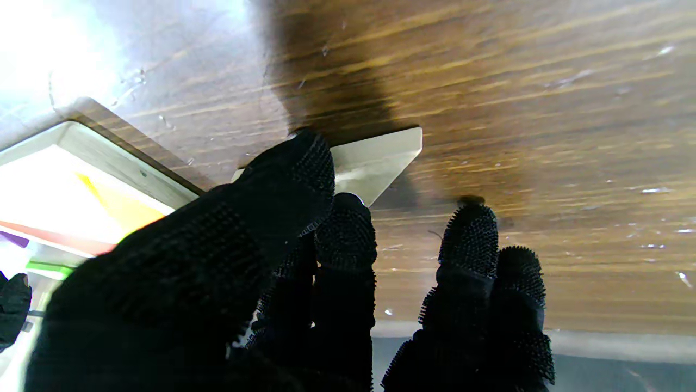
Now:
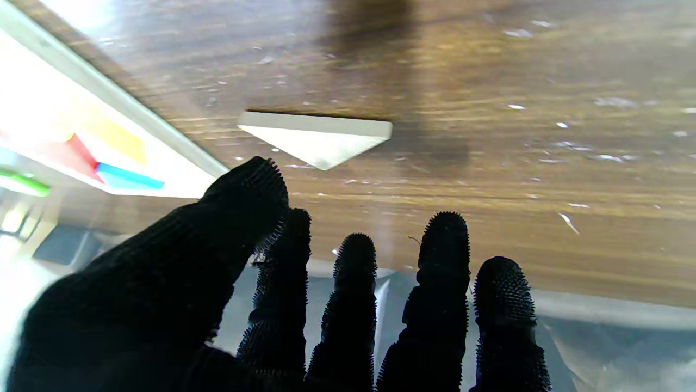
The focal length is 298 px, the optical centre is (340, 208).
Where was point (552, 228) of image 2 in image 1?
[660, 284]
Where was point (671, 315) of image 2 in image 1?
out of view
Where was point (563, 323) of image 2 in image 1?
[653, 368]
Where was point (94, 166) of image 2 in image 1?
hidden
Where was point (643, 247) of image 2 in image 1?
out of view
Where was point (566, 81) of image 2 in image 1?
out of view
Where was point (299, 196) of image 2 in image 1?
hidden
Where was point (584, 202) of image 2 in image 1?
out of view
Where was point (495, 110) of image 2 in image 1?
[639, 194]
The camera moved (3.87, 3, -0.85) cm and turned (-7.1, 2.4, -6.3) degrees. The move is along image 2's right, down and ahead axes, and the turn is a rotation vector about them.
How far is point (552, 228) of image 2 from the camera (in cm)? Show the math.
Same point in image 1: (660, 284)
Lens distortion: too large to triangulate
Depth ≈ 19.8 cm
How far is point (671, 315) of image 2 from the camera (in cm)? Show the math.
Same point in image 1: out of view, so can't triangulate
Depth ≈ 33.9 cm
